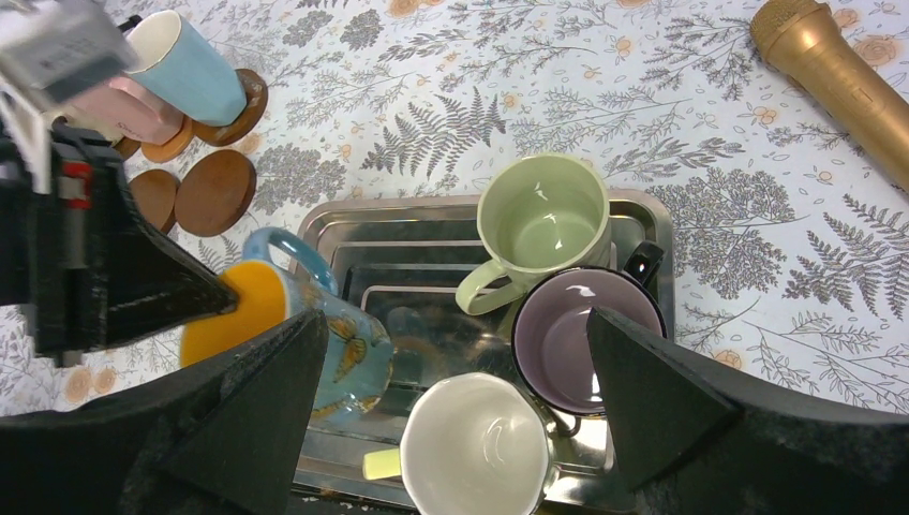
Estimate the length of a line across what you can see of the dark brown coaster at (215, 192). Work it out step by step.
True span ≈ 10.7 cm
Opposite edges: (188, 230), (244, 155)
Span in the image = √((244 - 188)² + (230 - 155)²) = 94 px
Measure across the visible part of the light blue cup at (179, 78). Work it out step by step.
True span ≈ 7.7 cm
Opposite edges: (161, 97), (212, 46)
Span in the image = √((212 - 161)² + (97 - 46)²) = 72 px
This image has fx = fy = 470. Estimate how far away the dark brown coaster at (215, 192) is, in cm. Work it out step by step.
Distance from the camera = focal length · true span / span in the image = 470 · 10.7 / 94 = 53.5 cm
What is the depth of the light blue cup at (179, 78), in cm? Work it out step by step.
Distance from the camera = focal length · true span / span in the image = 470 · 7.7 / 72 = 50.3 cm
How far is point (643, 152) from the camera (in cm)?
39.3
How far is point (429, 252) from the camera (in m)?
0.427
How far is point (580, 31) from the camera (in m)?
0.456
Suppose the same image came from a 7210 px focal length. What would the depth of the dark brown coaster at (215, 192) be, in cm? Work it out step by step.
Distance from the camera = focal length · true span / span in the image = 7210 · 10.7 / 94 = 820.7 cm
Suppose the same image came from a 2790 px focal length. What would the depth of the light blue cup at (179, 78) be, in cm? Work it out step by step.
Distance from the camera = focal length · true span / span in the image = 2790 · 7.7 / 72 = 298.4 cm
